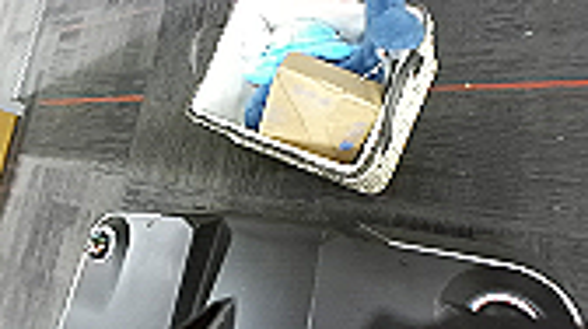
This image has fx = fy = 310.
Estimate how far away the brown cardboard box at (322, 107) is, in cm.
49.3
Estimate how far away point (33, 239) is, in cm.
106.2
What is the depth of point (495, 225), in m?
0.50
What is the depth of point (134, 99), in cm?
97.0
